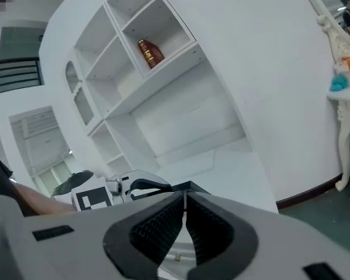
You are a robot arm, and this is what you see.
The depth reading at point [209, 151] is 75 centimetres.
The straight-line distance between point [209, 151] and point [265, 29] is 79 centimetres.
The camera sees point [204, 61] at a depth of 62 centimetres.
